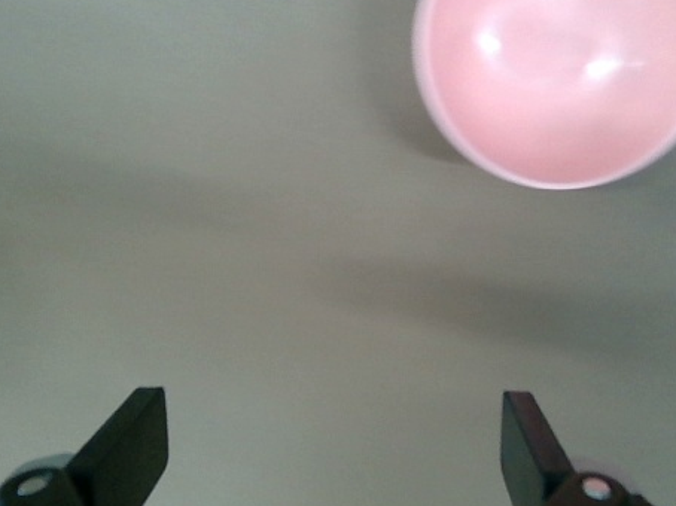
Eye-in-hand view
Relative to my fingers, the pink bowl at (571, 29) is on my right.
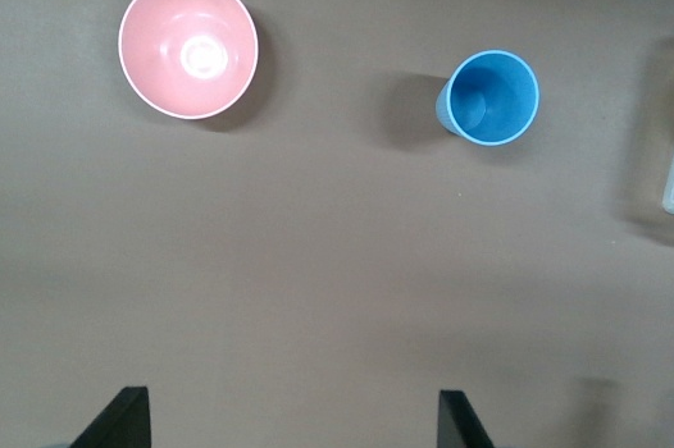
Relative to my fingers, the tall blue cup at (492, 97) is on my right.
